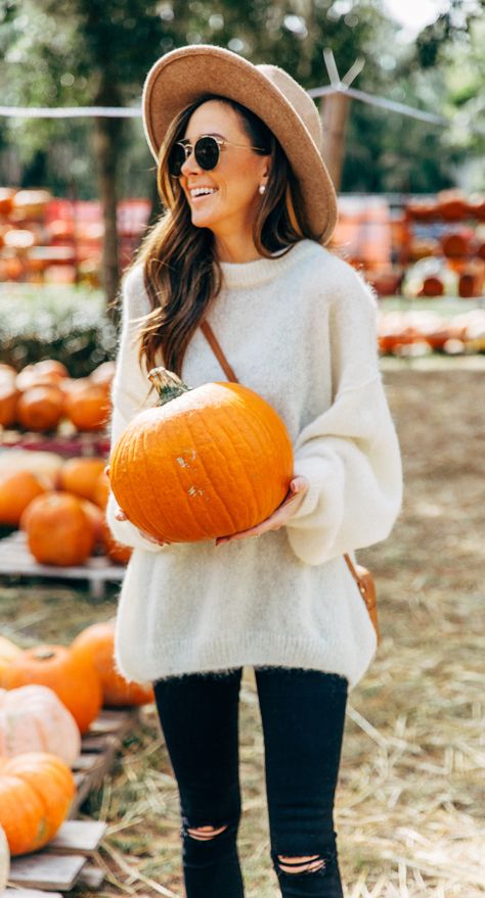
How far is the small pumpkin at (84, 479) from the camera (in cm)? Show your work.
Endpoints: (59, 473), (103, 473)
Physical size: about 22.5 cm
Size in pixels = 103 - 59 = 44 px
Focal length: about 1010 px
Distance = focal length * physical size / size in pixels = 1010 * 22.5 / 44 = 516.5 cm
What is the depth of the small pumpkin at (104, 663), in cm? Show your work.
Endpoints: (89, 626), (135, 707)
Physical size: about 32.3 cm
Size in pixels = sqrt((135 - 89)^2 + (707 - 626)^2) = 93 px
Distance = focal length * physical size / size in pixels = 1010 * 32.3 / 93 = 350.8 cm
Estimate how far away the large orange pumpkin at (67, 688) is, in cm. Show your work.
Endpoints: (8, 662), (98, 714)
Physical size: about 33.3 cm
Size in pixels = sqrt((98 - 8)^2 + (714 - 662)^2) = 104 px
Distance = focal length * physical size / size in pixels = 1010 * 33.3 / 104 = 323.4 cm
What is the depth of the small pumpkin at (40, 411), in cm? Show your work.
Endpoints: (42, 384), (41, 432)
Physical size: about 25.9 cm
Size in pixels = sqrt((42 - 41)^2 + (432 - 384)^2) = 48 px
Distance = focal length * physical size / size in pixels = 1010 * 25.9 / 48 = 545.0 cm
